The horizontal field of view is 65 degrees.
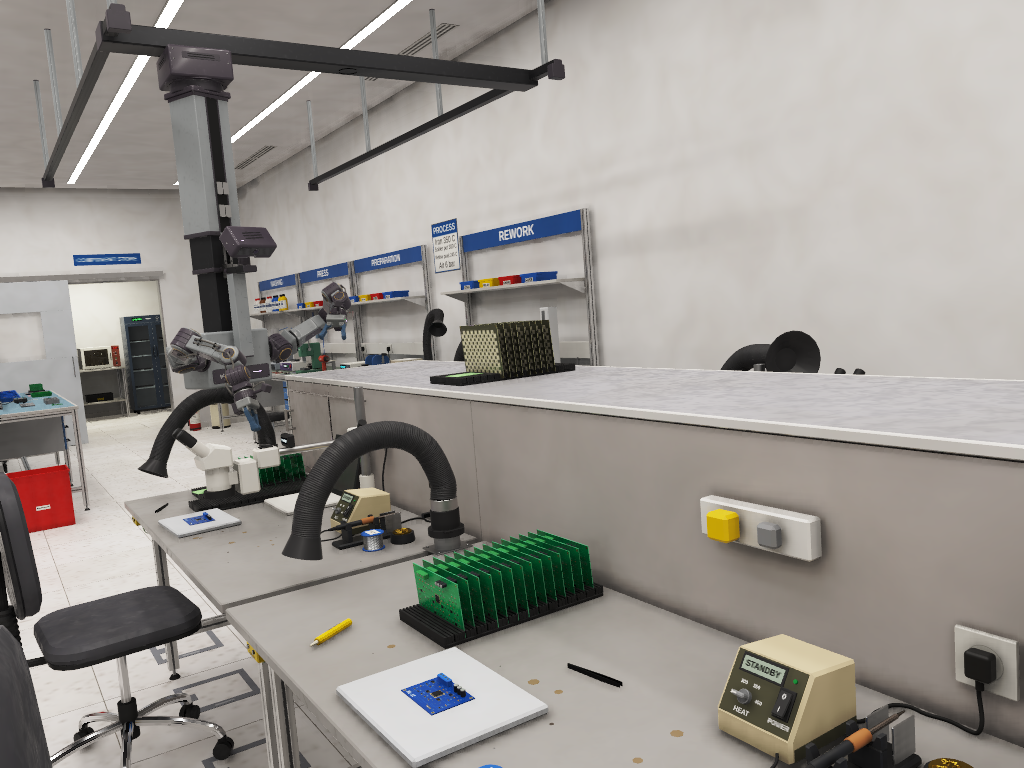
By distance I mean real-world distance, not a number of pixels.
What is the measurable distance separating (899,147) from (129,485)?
683.6 centimetres

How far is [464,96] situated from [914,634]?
18.567 feet

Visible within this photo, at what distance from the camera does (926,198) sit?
332.4 cm

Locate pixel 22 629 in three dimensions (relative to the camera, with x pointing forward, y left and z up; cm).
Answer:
(393.3, 238.1, -119.4)

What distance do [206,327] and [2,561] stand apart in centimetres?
107.3

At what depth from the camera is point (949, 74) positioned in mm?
3190

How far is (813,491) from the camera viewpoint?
4.399 feet

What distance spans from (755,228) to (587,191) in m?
1.354

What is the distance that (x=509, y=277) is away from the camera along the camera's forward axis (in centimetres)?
550.9

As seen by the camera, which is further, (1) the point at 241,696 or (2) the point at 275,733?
(1) the point at 241,696

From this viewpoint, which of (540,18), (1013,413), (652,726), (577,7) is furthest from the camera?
(577,7)

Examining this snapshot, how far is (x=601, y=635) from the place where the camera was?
155.8cm

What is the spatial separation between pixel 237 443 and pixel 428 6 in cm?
606.6

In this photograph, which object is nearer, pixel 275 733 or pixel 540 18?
pixel 275 733

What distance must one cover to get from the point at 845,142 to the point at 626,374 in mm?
1930

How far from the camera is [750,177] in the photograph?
4045 mm

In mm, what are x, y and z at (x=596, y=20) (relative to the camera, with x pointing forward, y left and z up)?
(4845, -506, 2178)

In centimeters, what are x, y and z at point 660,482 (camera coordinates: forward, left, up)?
(164.7, -30.3, -20.1)

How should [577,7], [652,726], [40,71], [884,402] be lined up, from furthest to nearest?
[40,71], [577,7], [884,402], [652,726]

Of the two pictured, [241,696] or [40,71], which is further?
[40,71]

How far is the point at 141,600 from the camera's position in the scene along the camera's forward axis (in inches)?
104.78

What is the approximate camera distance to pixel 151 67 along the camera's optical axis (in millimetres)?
5891

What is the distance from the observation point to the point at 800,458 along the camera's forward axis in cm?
135.4
